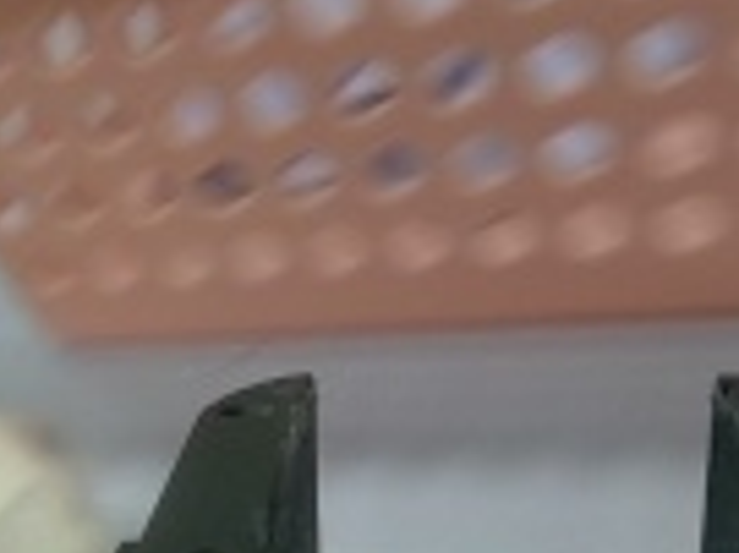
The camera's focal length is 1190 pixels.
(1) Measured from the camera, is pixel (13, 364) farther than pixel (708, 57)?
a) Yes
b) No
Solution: a
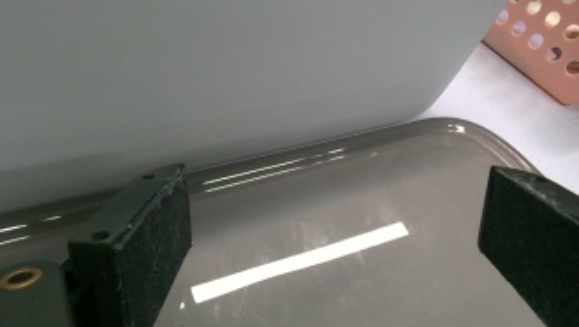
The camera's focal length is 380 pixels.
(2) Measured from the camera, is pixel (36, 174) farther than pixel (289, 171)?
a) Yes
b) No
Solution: b
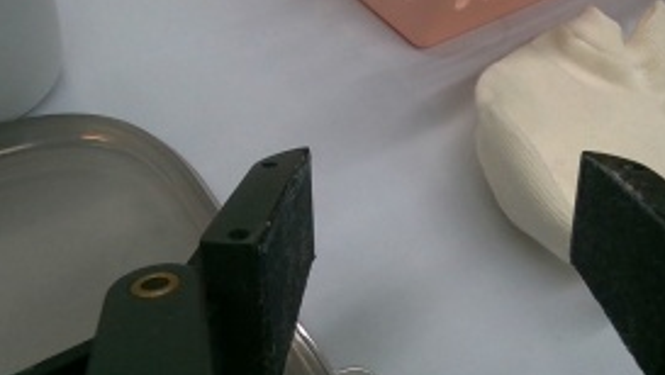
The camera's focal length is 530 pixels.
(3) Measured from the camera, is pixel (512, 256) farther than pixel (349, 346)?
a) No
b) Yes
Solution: b
